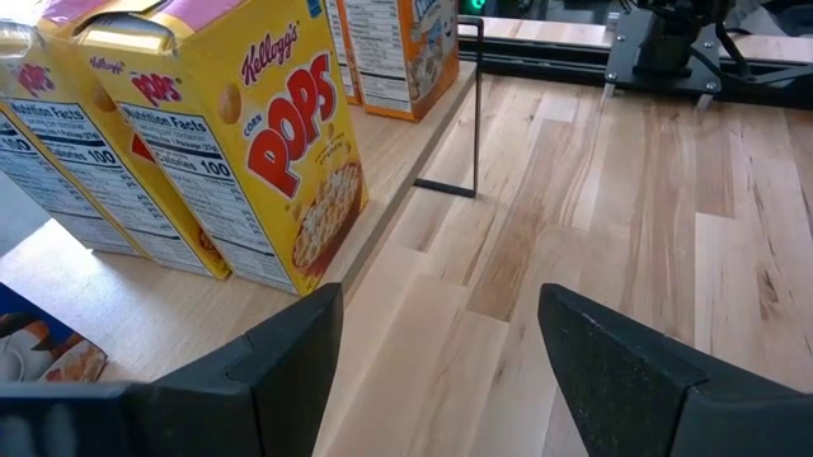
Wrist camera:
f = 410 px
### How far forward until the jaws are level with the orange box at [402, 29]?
156 millimetres

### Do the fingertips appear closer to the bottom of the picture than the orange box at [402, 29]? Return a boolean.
true

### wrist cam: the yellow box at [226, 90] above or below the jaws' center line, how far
53 millimetres up

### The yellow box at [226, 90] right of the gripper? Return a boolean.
false

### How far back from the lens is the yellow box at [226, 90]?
123 millimetres

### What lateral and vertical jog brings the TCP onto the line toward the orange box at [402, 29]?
15 millimetres to the left; 83 millimetres up

